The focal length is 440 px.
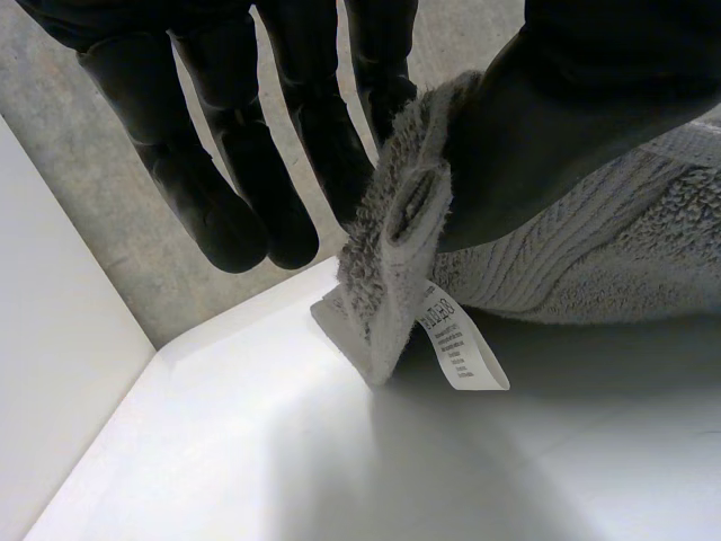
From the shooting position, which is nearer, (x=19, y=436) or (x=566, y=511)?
(x=566, y=511)

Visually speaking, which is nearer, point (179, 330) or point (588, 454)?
point (588, 454)

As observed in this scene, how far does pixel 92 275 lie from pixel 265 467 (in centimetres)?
47.6

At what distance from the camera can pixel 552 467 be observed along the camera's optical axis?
6.02 inches

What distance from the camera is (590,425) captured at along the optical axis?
0.531ft

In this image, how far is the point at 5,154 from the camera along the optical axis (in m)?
0.527

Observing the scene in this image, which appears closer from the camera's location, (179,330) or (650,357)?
(650,357)

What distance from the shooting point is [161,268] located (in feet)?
2.117

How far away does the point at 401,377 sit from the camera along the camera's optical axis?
0.849ft

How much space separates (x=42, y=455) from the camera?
35.3cm

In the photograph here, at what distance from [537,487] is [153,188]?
622 mm

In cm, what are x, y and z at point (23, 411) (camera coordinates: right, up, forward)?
(-27.7, -11.3, 35.8)

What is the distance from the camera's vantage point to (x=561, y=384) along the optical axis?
190 millimetres

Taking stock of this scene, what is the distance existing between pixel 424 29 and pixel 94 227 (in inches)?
21.69

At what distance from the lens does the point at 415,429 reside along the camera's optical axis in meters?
0.207

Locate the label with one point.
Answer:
(456, 351)

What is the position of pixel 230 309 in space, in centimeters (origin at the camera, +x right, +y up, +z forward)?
(-19.6, -5.3, 66.1)

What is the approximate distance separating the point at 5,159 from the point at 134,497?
467 mm
